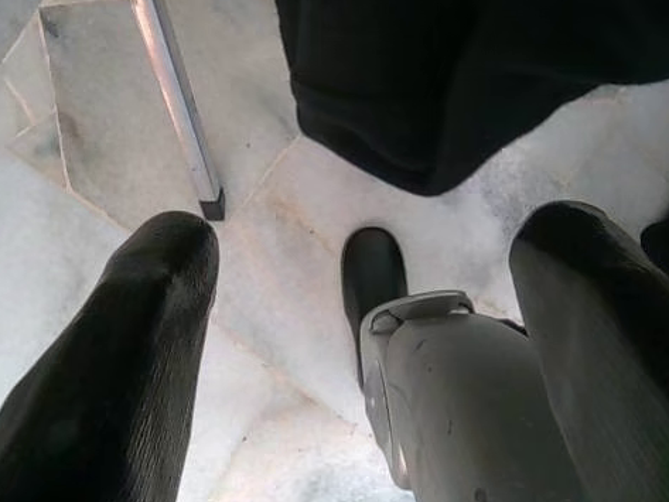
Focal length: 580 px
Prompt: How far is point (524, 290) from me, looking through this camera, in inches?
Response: 4.3in

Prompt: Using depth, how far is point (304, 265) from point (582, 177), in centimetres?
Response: 31.7cm

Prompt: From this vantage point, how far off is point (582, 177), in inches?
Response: 24.6in

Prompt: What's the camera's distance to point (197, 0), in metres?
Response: 0.602m

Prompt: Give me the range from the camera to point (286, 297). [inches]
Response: 24.9in

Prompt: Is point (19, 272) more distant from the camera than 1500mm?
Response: No

